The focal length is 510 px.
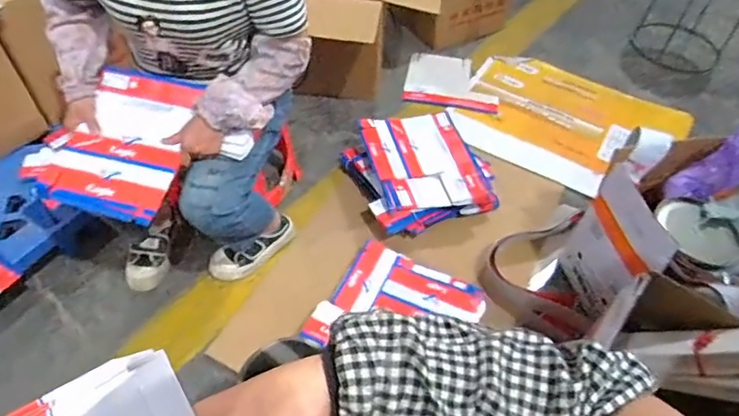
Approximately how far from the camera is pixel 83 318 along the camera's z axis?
1.28 metres

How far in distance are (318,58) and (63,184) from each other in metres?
1.02

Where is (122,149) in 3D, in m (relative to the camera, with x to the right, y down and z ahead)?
(-0.493, -0.117, 1.018)

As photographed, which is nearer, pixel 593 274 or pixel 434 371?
pixel 434 371

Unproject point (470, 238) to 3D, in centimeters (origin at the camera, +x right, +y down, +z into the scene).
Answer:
(30.5, 9.1, 155.0)

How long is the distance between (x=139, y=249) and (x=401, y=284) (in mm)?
696

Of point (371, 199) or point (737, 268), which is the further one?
point (371, 199)

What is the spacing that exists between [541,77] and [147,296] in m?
1.59

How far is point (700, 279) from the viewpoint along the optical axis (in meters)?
0.95

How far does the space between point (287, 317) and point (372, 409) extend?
3.382 feet

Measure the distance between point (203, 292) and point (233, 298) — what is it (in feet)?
0.26

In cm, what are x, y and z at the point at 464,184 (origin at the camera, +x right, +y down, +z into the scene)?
(27.0, -6.9, 145.5)

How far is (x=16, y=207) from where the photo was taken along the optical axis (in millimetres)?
1334

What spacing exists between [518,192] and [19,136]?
4.679 ft

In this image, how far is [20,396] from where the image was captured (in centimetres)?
117.6

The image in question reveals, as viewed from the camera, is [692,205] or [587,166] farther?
[587,166]

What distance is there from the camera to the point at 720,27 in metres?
2.30

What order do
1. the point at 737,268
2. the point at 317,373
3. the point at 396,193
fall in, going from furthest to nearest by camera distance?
the point at 396,193, the point at 737,268, the point at 317,373

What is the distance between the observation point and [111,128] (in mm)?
1053

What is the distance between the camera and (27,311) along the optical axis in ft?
4.18

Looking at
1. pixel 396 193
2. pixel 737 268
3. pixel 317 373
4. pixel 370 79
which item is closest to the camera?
pixel 317 373

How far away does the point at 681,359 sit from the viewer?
0.87 metres

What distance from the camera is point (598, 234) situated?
1219mm
